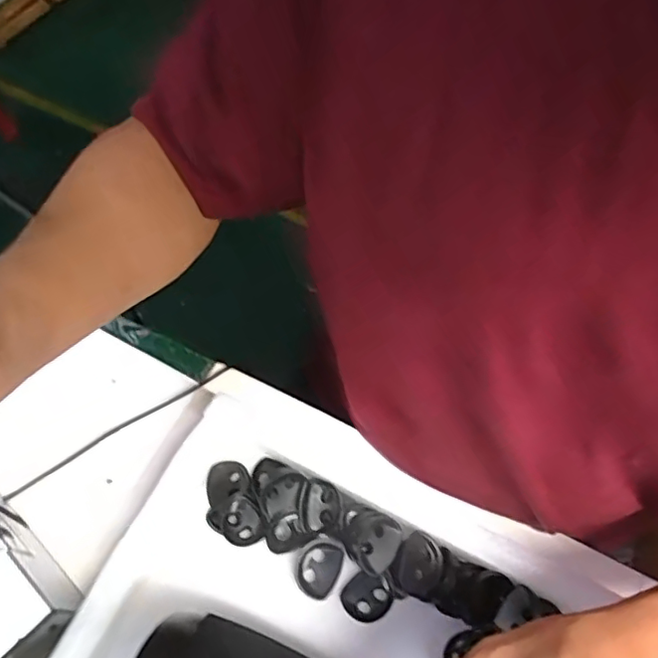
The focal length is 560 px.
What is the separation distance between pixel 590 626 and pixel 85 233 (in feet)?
0.995

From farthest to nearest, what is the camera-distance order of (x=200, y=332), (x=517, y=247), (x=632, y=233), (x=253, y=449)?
(x=200, y=332) > (x=253, y=449) > (x=517, y=247) > (x=632, y=233)

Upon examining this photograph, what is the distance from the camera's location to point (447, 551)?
0.372 m

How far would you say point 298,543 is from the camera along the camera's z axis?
37.5 centimetres

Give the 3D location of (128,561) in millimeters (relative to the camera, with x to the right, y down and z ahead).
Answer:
(-128, 148, 356)

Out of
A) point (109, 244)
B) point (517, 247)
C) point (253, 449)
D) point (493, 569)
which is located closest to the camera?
point (517, 247)

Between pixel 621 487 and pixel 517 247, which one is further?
pixel 621 487

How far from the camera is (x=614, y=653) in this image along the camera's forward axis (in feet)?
0.778

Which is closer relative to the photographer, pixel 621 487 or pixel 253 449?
pixel 621 487

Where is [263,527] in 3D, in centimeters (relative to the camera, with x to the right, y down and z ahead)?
(-4.4, 13.4, 37.8)

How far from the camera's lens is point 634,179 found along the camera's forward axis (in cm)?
19.8

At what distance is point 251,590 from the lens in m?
0.371

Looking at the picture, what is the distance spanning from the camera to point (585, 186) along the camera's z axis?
0.207m

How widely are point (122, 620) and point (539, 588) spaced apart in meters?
0.264

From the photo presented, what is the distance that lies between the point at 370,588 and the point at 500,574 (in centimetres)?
8.4

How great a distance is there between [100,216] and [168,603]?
249mm

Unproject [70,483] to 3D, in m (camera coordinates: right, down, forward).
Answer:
(-0.192, 0.115, 0.414)

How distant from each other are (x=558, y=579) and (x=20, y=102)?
173.9 cm

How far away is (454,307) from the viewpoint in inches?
10.65

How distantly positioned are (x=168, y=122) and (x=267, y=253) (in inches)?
10.23

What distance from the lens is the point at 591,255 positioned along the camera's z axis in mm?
223

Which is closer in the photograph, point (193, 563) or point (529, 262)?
point (529, 262)

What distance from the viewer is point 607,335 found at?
244 millimetres
